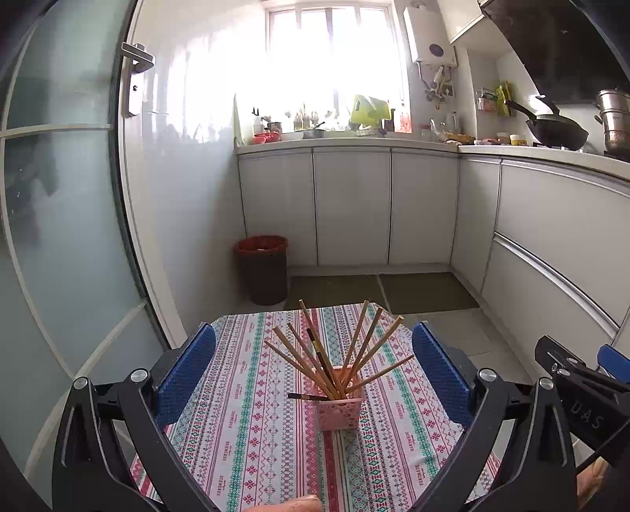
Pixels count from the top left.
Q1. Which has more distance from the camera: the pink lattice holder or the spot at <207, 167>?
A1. the spot at <207, 167>

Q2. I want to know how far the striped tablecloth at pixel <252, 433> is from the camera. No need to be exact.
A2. 0.3 m

